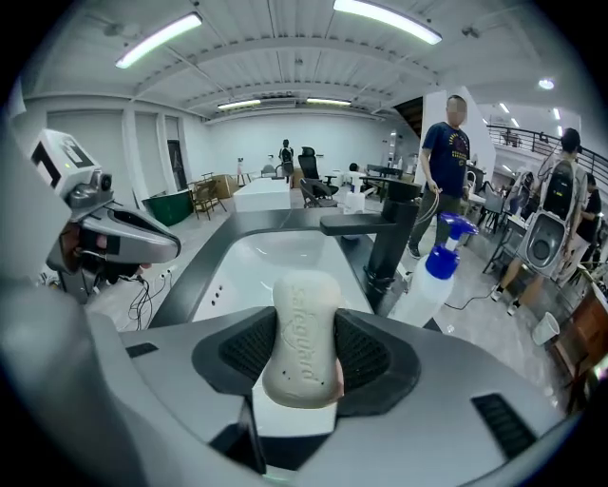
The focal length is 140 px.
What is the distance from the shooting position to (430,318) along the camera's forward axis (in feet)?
0.350

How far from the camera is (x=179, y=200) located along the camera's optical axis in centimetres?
240.5

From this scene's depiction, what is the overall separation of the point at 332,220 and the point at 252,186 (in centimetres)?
229.9

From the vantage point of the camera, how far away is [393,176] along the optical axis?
3.053 metres

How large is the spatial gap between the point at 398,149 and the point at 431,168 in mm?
5016

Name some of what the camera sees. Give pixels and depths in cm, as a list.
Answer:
- white sink basin (257, 266): 41.9 cm

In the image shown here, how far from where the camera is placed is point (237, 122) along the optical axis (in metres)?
3.955

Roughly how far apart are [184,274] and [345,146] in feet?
18.678

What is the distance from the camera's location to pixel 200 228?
7.168ft

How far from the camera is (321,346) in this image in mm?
80

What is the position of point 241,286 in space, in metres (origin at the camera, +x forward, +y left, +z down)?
(0.345, 0.166, 0.125)

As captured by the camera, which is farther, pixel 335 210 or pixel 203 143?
pixel 203 143

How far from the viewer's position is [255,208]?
182.9cm

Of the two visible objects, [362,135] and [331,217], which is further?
[362,135]

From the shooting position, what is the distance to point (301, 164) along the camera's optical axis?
2.285 metres

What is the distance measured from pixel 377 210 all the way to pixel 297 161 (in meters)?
3.488

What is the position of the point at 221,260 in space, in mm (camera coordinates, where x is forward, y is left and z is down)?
(325, 209, 54)
